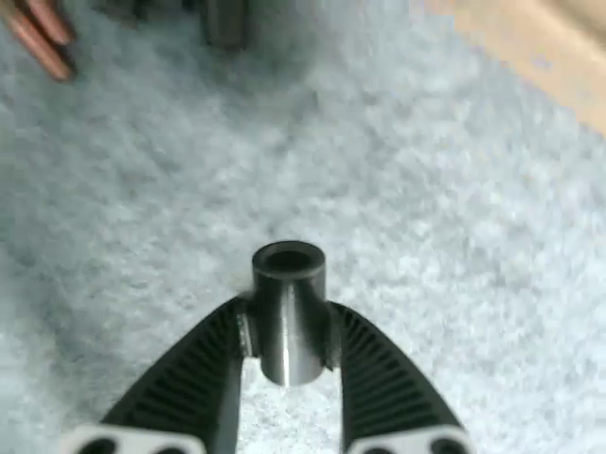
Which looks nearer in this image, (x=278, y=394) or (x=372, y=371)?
(x=372, y=371)

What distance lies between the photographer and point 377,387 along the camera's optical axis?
0.302 ft

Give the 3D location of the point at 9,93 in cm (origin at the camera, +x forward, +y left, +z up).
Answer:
(17.8, 12.7, 5.6)

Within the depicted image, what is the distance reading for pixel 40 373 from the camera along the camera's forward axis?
0.20m

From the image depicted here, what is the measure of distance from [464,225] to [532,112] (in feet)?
0.20

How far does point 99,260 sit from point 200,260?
0.04 metres

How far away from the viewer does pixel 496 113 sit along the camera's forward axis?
7.83 inches

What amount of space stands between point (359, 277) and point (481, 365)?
85 millimetres

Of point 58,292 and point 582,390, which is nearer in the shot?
point 58,292

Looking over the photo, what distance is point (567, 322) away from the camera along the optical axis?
8.97 inches

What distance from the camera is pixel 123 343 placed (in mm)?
205

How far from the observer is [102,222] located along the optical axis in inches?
7.58

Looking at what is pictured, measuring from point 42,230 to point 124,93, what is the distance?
0.07 metres

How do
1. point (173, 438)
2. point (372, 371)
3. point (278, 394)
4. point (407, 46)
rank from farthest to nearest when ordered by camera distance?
point (278, 394)
point (407, 46)
point (372, 371)
point (173, 438)

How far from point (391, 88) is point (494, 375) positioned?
0.16m

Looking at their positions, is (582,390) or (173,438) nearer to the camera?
(173,438)

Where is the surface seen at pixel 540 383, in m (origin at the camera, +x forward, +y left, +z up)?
(0.235, -0.124, -0.086)

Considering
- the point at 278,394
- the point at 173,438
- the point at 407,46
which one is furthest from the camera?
the point at 278,394

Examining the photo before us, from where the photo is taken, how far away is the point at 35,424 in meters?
0.21

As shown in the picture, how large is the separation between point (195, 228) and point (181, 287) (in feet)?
0.10

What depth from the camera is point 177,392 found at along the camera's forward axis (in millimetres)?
87

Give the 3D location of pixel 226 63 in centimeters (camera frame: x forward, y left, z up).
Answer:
(18.3, 3.7, 7.0)

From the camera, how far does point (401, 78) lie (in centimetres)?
19.1
